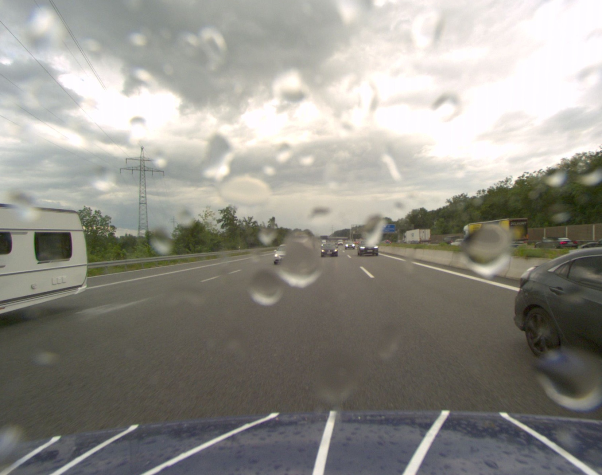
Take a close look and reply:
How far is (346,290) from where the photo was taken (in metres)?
10.9

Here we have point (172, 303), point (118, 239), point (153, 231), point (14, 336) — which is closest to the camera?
point (14, 336)

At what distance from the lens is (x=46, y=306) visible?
8.14m

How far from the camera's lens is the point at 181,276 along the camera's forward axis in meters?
18.5

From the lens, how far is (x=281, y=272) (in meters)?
18.7

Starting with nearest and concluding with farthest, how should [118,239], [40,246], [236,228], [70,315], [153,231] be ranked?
[40,246] < [70,315] < [153,231] < [118,239] < [236,228]

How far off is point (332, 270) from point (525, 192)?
5667cm

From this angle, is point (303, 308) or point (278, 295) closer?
point (303, 308)

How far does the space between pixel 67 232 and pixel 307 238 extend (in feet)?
230

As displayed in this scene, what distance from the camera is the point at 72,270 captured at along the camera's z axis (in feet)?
29.2

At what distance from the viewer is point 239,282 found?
14.5m

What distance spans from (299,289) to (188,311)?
410 cm

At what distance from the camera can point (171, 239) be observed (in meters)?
46.2

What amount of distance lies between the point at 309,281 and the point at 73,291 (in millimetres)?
7833

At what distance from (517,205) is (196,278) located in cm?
6050

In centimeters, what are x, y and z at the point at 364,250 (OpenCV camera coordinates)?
(705, 141, 3516)

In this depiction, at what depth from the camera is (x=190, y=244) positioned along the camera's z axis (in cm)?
4645

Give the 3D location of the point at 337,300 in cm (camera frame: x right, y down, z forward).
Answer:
(108, 178, 925)

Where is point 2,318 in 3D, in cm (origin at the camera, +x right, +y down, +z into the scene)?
(-582, 161, 718)

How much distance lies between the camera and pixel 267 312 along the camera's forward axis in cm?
815

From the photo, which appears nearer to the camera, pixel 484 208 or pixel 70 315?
pixel 70 315

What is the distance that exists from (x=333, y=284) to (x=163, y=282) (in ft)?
27.1

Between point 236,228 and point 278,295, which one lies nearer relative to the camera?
point 278,295
